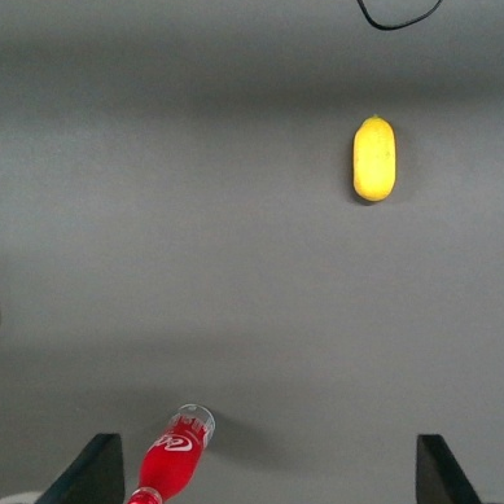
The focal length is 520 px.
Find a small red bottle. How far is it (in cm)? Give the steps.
Pixel: (169, 464)
Edge pixels: (145, 455), (190, 478)
Span in the image = √((190 - 145)² + (478 - 455)²) = 51 px
Real span ≈ 4.9 cm
Distance from the camera = focal length · real span / span in the image = 520 · 4.9 / 51 = 50.0 cm
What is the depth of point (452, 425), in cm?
60.6
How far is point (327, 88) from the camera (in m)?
0.551
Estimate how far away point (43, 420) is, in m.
0.615
